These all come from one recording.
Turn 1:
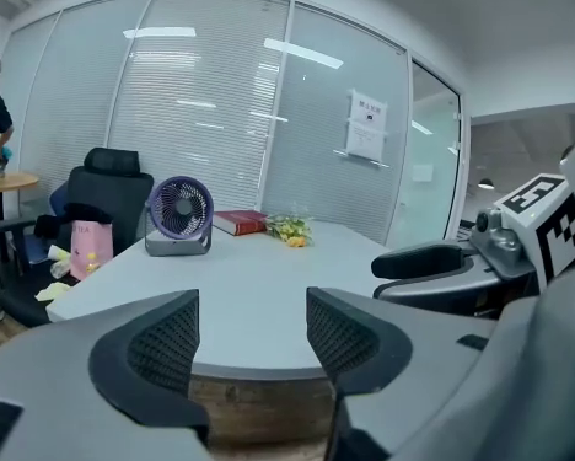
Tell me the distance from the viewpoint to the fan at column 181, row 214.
About 15.1 inches.
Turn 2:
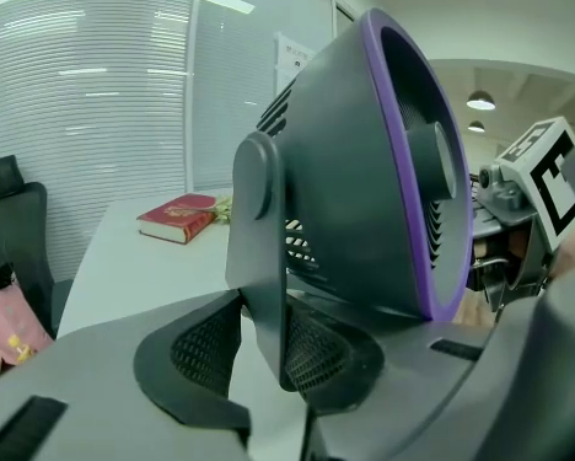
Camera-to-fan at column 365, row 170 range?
About 2.0 inches.
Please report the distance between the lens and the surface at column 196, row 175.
About 34.2 inches.
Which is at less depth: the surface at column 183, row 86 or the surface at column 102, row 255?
The surface at column 102, row 255.
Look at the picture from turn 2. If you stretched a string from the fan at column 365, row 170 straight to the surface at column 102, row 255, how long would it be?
About 21.4 inches.
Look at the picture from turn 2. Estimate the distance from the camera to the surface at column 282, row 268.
About 3.2 inches.
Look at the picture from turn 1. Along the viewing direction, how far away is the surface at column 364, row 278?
About 21.0 inches.
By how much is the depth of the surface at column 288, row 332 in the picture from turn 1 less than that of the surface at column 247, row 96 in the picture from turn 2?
23.1 inches.
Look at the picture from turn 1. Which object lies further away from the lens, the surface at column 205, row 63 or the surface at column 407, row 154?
The surface at column 407, row 154.
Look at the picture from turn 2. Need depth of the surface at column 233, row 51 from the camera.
About 27.3 inches.
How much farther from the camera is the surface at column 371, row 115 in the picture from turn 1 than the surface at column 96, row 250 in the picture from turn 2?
35.0 inches.
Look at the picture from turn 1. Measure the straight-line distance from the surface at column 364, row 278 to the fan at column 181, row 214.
About 20.5 inches.
